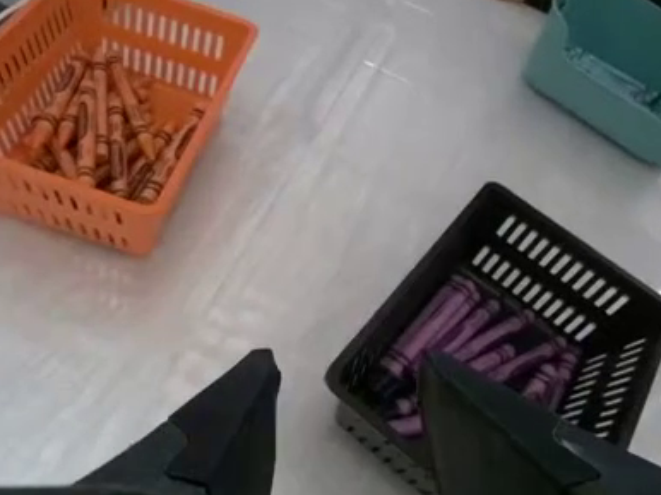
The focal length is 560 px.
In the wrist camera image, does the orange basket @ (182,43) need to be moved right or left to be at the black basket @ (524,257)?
right

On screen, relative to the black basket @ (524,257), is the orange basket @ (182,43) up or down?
up

